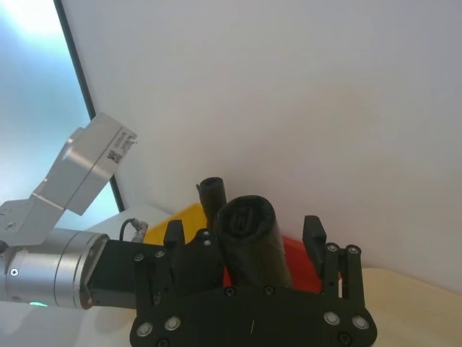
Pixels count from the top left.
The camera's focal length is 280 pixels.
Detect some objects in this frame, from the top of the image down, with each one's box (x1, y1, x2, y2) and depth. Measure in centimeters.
black plastic bag roll: [196, 177, 227, 231], 49.2 cm
yellow plastic bin: [144, 203, 206, 245], 62.9 cm

